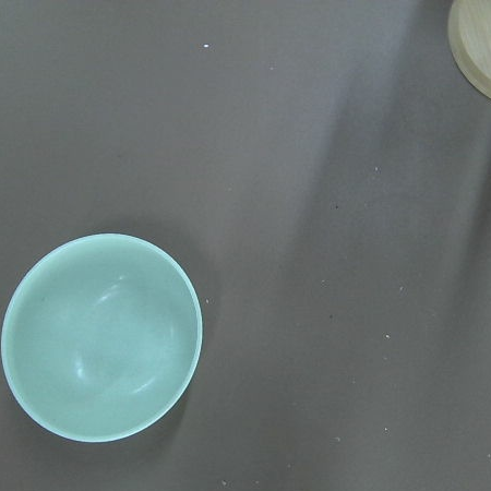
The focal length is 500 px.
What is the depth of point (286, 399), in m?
0.362
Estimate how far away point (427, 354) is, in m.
0.361
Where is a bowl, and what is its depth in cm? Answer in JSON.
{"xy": [103, 327], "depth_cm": 37.7}
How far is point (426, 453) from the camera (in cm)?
34.6
